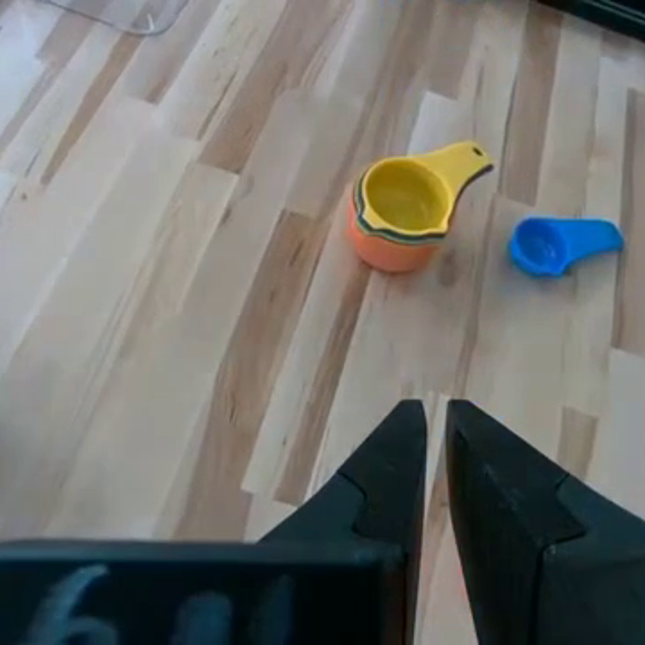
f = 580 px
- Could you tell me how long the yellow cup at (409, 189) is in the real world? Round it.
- 4 in
